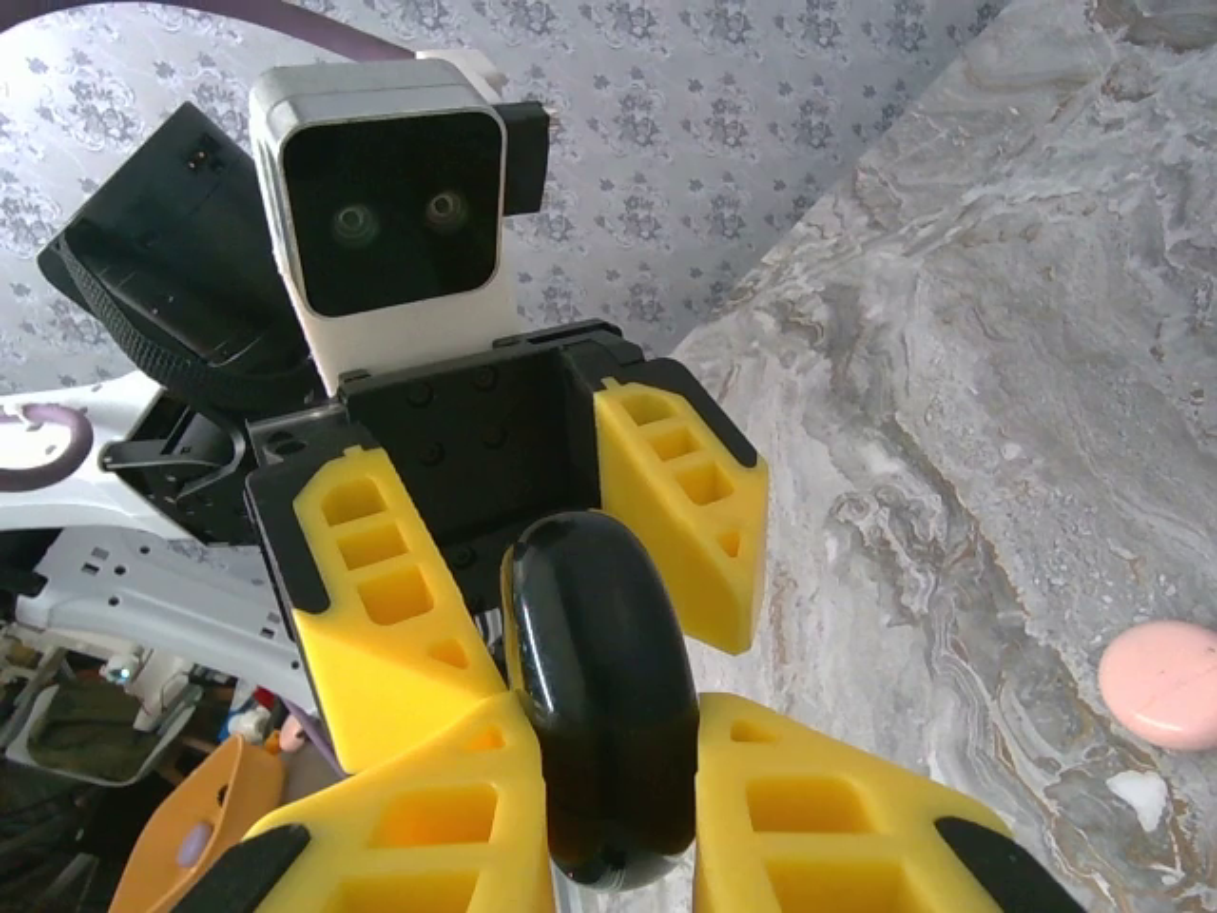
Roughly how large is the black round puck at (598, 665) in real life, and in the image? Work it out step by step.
Real size: about 4.0 cm
Edges: (562, 514), (644, 855)
Size in pixels = sqrt((644 - 562)^2 + (855 - 514)^2) = 351 px
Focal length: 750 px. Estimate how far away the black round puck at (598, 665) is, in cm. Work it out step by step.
Depth = focal length * real size / size in pixels = 750 * 4.0 / 351 = 8.5 cm
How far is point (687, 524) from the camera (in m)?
0.132
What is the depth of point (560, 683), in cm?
8.0
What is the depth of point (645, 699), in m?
0.079
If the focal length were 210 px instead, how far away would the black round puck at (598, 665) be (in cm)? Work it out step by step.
Depth = focal length * real size / size in pixels = 210 * 4.0 / 351 = 2.4 cm
